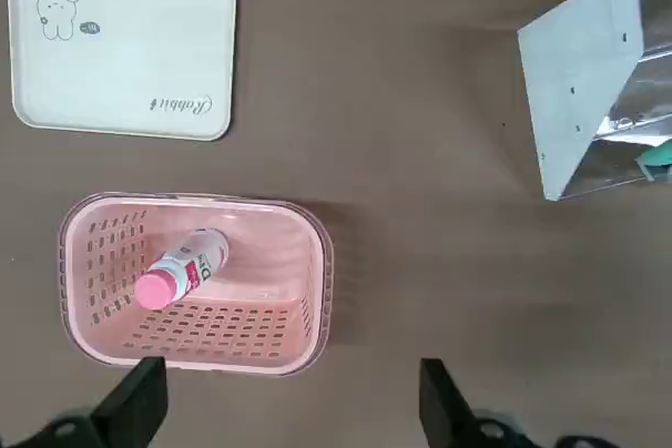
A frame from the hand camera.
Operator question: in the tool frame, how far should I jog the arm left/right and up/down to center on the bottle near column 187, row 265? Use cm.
Left 14.3 cm / down 3.6 cm.
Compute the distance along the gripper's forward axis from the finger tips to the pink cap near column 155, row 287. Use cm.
27.0 cm.
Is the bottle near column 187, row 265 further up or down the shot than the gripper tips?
Up.
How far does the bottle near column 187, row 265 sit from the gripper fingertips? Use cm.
35.1 cm.
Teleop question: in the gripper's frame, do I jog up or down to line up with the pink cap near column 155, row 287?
Down.
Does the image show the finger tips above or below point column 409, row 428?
Above.
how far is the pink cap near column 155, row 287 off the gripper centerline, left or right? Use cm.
Left 16.1 cm.
